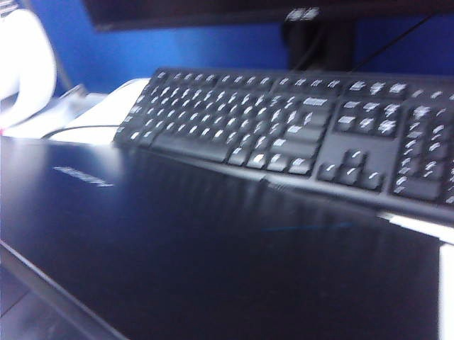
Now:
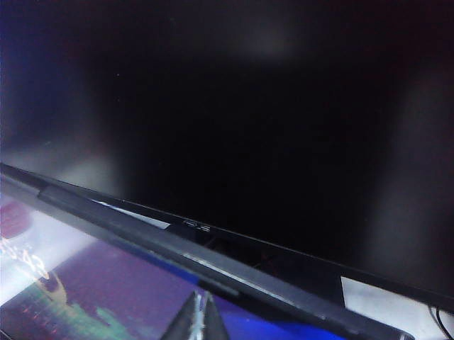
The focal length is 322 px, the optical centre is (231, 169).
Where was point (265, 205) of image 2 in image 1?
out of view
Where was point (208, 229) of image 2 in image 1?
[312, 15]
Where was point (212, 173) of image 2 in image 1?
out of view
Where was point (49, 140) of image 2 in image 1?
out of view
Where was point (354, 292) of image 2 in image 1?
hidden
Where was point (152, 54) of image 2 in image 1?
out of view
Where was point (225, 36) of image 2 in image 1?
out of view
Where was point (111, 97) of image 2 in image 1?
out of view
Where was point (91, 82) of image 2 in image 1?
out of view
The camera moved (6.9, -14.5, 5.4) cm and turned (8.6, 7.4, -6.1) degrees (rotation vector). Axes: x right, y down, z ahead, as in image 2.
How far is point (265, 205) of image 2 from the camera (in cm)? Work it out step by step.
Same point in image 1: out of view, so can't triangulate
Depth by eye ≈ 23.5 cm
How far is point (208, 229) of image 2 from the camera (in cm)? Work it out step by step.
Same point in image 1: (312, 15)
Lens distortion: small
Without the rotation = (312, 15) rotated by (-8.6, -7.4, 6.1) degrees = (278, 80)
Parallax in y = 80 − 229 = -149 px
Pixels from centre = 80 − 169 = -89 px
Depth = (focal length × move down − pixels from centre × move ahead) ÷ parallax = (322 × (-14.5) − (-89) × 5.4) ÷ (-149) = (-4669 − (-480.6)) ÷ (-149) = -4188.4 ÷ (-149) = 28.1 cm
